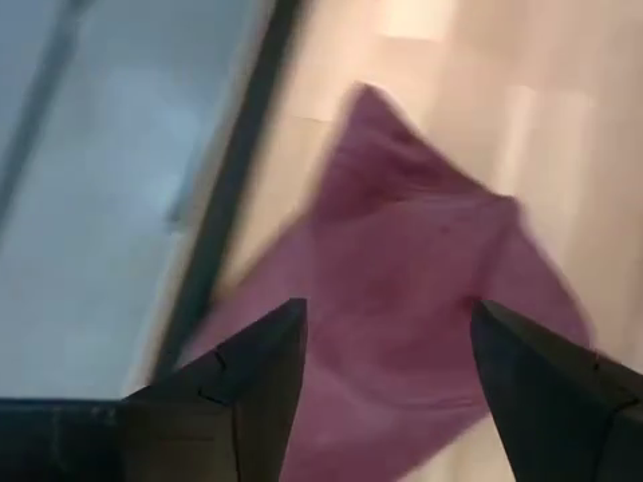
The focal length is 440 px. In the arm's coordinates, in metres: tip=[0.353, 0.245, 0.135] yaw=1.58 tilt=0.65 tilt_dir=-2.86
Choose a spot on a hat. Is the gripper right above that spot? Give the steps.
Hat: pixel (403, 287)
Spot straight below the gripper: (417, 345)
Gap right in the image ≈ -0.006 m
Gap up in the image ≈ 0.033 m
Image right, in the arm's axes = (cos(yaw), sin(yaw)) = (cos(1.58), sin(1.58)) = (-0.009, 1.000)
Image up, in the arm's axes = (-sin(yaw), cos(yaw)) = (-1.000, -0.009)
Move = gap right × image right + gap up × image up = -0.006 × (-0.009, 1.000) + 0.033 × (-1.000, -0.009) = (-0.033, -0.006) m
New position = tip + move = (0.353, 0.245) + (-0.033, -0.006) = (0.320, 0.239) m
Length of the move = √((-0.033)² + (-0.006)²) = 0.034 m
Lined up (within 0.02 m)? 0.034 ≥ 0.02, so no
